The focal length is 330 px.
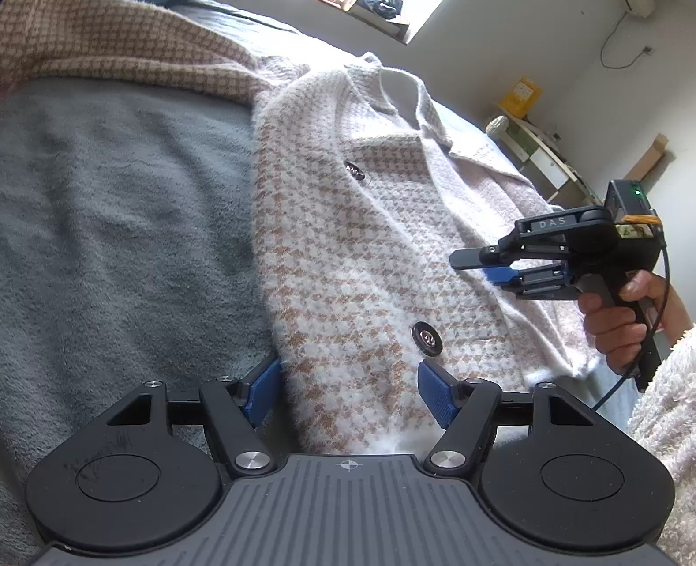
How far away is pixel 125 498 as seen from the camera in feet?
0.133

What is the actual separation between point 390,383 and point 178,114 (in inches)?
11.48

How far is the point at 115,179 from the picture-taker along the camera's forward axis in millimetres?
174

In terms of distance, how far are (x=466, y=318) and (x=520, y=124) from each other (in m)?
1.852

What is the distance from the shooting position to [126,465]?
0.050 meters

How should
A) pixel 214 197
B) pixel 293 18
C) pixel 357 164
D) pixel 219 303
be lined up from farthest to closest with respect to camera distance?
pixel 293 18, pixel 357 164, pixel 214 197, pixel 219 303

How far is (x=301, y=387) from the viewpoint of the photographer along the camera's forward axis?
148 millimetres

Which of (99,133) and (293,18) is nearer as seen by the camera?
(99,133)

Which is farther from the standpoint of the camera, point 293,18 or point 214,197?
point 293,18

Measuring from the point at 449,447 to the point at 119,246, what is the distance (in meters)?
0.187

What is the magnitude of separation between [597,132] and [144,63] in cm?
230.2

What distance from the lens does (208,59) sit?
0.309 meters

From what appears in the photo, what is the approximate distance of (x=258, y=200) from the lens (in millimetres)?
196

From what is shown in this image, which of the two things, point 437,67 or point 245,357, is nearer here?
point 245,357

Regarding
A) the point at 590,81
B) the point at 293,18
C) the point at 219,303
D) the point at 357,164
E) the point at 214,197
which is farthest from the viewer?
the point at 590,81

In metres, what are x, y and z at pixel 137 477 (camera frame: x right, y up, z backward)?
(-0.042, -0.038, -0.047)

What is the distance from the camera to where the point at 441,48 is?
55.43 inches

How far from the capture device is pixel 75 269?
0.129m

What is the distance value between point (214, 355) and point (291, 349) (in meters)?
0.044

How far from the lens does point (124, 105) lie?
0.218 metres

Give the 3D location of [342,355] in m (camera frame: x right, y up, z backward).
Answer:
(-0.003, -0.034, -0.155)

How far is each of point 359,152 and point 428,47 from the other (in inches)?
63.61

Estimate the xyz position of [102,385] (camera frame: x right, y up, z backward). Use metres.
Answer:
(-0.110, -0.046, -0.113)
